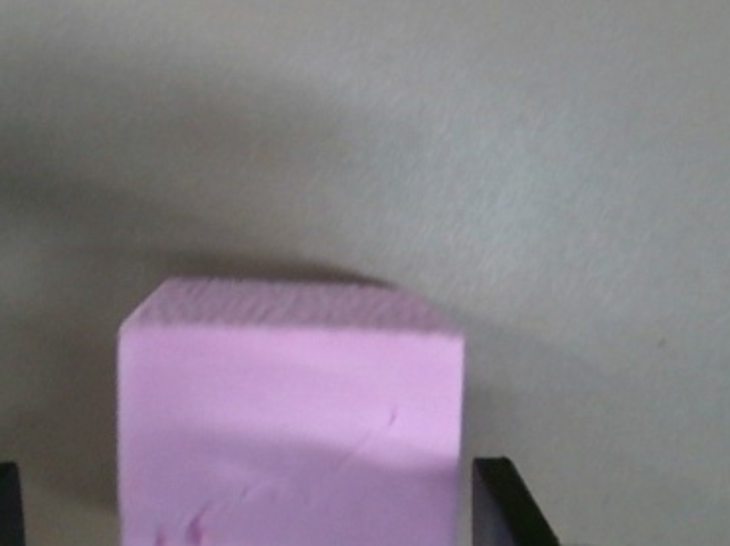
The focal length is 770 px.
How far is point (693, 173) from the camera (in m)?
0.192
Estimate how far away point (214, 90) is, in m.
0.188
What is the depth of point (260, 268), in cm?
19.0
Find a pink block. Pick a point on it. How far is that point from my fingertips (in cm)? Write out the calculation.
Where the fingertips would meet: pixel (249, 470), depth: about 16.4 cm
Pink block: pixel (291, 410), depth: about 13.3 cm
Forward = object depth - fingertip depth = 13.3 - 16.4 = -3.1 cm
Right of the fingertips: about 0.9 cm
Down from the fingertips: about -2.2 cm
Total distance = sqrt(forward^2 + right^2 + down^2) = sqrt((-3.1)^2 + 0.9^2 + (-2.2)^2) = 3.9 cm
